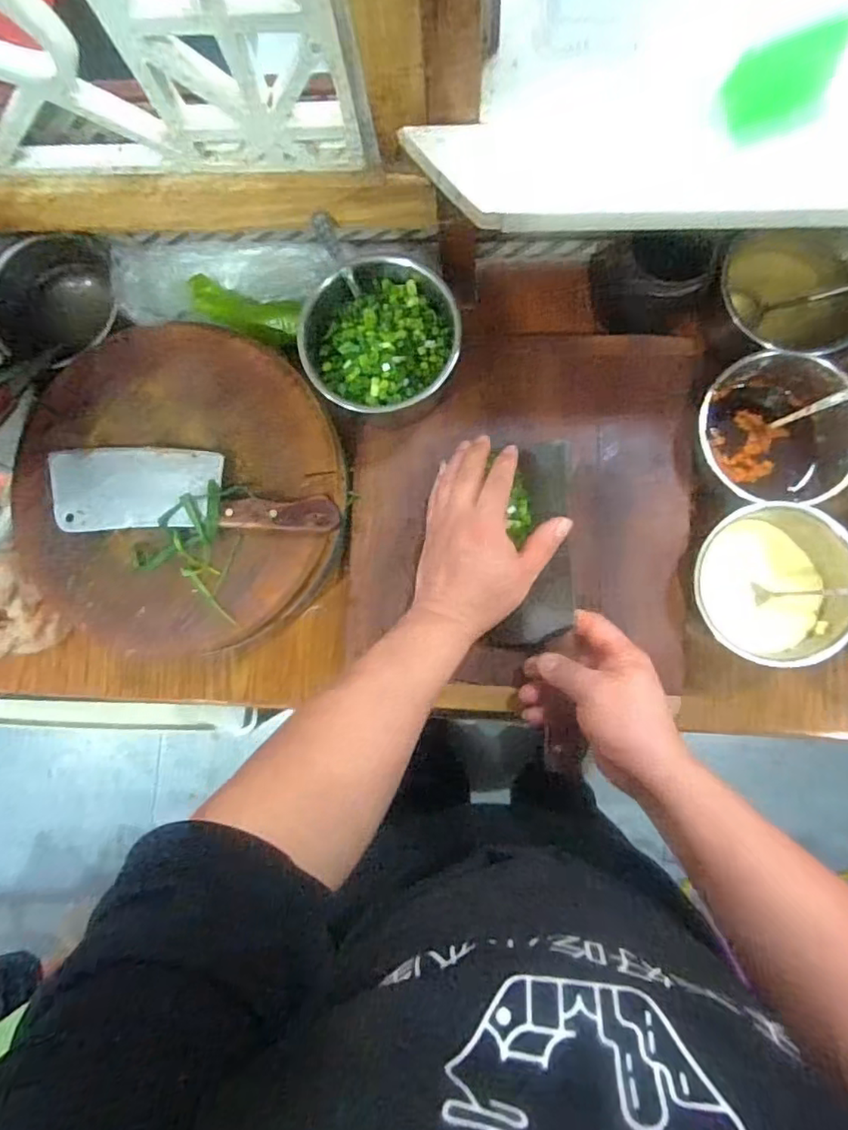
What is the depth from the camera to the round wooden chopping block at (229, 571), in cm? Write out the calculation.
Edges: (10, 490), (349, 490)
True span across the line of sight ≈ 32.5 cm
Span in the image = 349 - 10 = 339 px
Focal length ≈ 590 px
Depth = focal length × true span / span in the image = 590 × 32.5 / 339 = 56.6 cm
